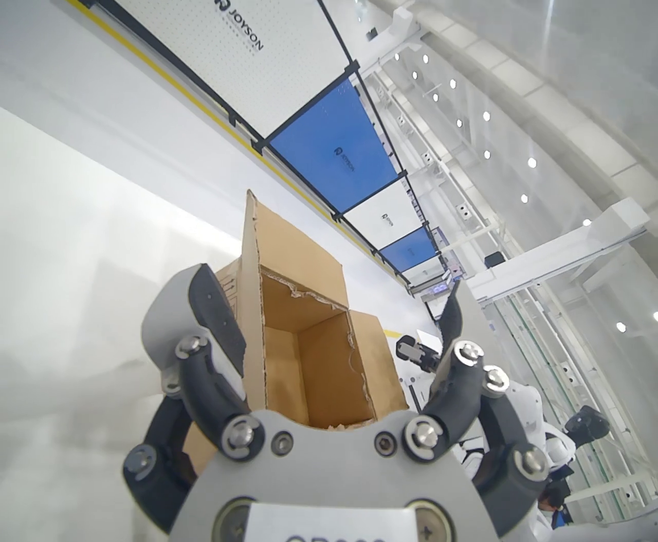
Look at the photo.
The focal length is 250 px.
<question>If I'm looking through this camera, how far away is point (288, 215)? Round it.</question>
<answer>Close to 220 cm.</answer>
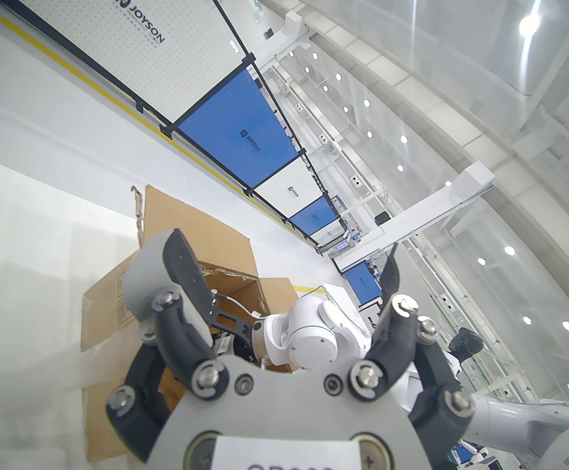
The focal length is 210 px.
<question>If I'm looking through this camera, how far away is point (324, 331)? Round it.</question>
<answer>Close to 31 cm.</answer>
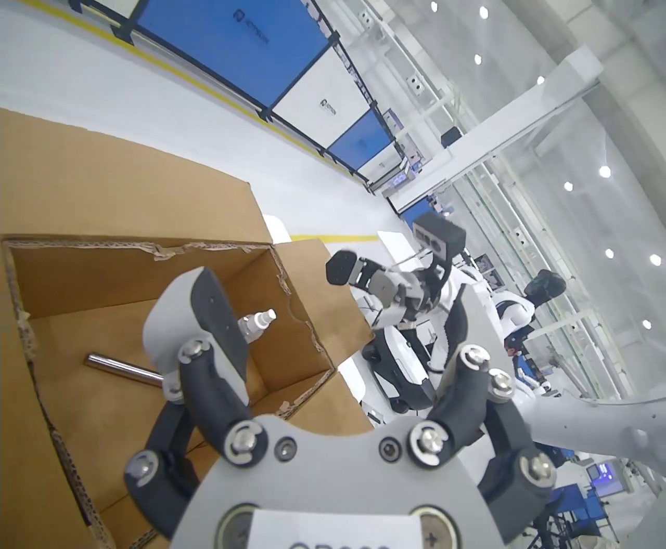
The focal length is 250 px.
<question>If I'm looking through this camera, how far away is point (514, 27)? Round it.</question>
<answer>Close to 359 cm.</answer>
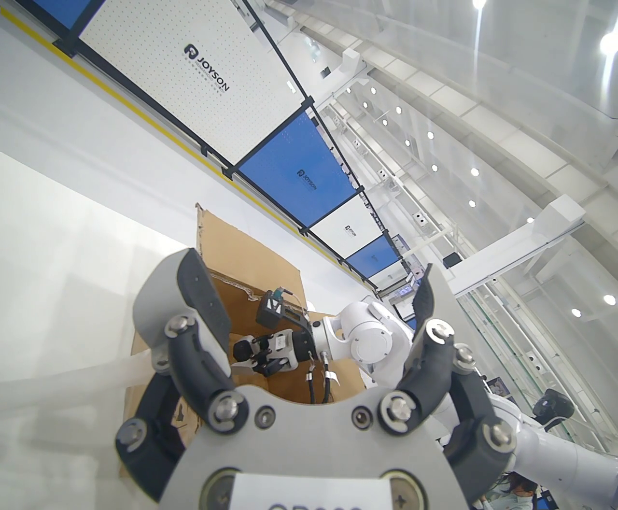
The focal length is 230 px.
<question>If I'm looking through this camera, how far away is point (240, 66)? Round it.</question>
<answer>Close to 172 cm.</answer>
